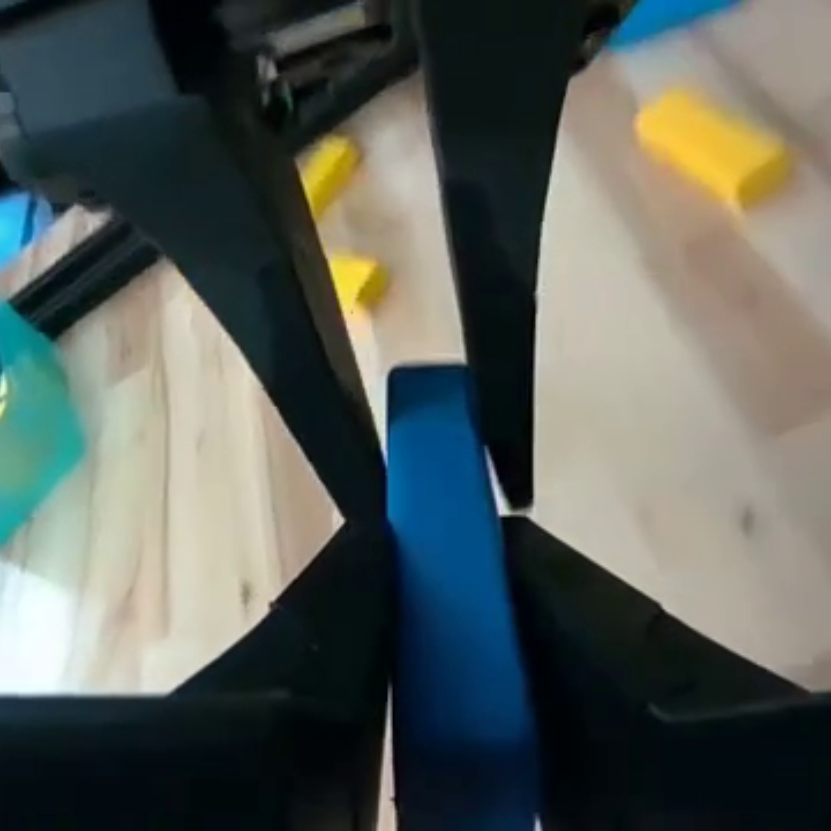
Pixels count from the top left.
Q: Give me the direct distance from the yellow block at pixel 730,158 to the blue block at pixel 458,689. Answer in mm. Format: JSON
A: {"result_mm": 311}
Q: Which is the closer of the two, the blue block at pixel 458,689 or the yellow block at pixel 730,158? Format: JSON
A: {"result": "blue block"}
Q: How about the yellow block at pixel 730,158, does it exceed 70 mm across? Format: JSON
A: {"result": false}
